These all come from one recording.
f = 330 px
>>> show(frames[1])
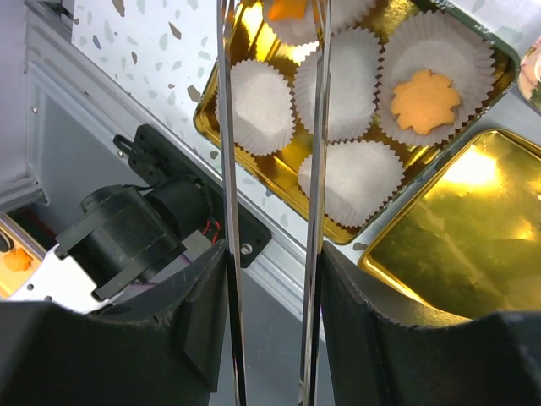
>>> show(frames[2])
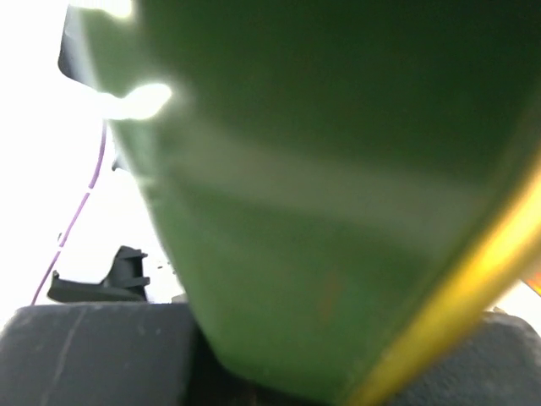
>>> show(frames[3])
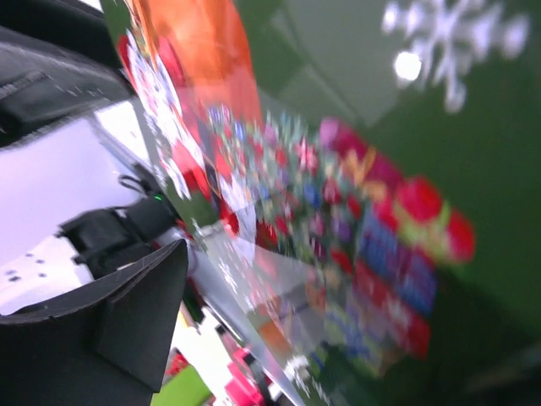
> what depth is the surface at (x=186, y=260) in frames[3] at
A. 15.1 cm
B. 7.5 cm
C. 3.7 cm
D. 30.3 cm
A.
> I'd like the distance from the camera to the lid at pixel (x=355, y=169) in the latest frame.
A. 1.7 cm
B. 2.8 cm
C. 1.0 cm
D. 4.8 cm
D.
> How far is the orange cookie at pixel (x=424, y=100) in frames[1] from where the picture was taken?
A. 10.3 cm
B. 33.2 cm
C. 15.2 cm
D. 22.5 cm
D.
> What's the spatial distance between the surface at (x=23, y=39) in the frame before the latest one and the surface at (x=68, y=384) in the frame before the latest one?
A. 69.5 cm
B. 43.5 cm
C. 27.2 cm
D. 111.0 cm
A.
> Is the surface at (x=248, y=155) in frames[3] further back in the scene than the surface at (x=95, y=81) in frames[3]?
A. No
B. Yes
A.
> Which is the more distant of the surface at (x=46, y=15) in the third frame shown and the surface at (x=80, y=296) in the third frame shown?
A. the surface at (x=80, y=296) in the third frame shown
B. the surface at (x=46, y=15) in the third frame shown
B.
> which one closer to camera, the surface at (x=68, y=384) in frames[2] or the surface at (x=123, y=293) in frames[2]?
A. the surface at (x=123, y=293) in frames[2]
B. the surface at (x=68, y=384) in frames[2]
B.
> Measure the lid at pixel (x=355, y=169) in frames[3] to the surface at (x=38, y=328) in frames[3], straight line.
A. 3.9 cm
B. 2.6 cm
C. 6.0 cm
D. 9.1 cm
C.
